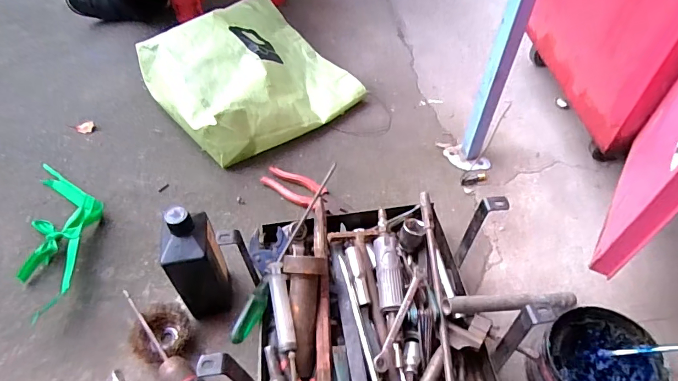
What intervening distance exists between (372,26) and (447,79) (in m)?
0.246

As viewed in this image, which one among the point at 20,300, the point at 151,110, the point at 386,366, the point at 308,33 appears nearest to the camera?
the point at 386,366

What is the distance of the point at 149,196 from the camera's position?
69.1cm

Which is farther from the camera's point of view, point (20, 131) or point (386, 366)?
point (20, 131)

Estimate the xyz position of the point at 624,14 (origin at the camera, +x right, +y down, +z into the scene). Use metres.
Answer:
(0.376, -0.233, 0.565)

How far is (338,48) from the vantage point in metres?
0.950

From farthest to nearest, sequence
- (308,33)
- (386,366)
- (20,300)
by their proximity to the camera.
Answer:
(308,33), (20,300), (386,366)

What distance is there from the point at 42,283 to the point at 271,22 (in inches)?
24.44

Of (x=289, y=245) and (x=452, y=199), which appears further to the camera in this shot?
(x=452, y=199)

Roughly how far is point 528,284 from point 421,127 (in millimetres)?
336

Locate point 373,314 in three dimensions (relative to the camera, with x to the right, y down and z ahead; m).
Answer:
(0.044, 0.156, 0.533)

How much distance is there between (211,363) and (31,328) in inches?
12.90

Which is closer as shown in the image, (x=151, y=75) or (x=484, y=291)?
(x=484, y=291)

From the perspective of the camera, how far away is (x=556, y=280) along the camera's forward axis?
61.8cm

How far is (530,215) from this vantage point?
68.9cm

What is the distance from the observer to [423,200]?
608 mm

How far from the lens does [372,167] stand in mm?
748

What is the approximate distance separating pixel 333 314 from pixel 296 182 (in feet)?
0.853

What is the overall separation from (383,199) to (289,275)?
9.74 inches

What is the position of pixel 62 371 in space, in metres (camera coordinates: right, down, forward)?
(-0.345, 0.226, 0.517)

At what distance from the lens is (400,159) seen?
2.481 ft

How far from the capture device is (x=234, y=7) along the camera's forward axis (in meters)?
0.816

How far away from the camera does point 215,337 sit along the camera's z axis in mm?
568
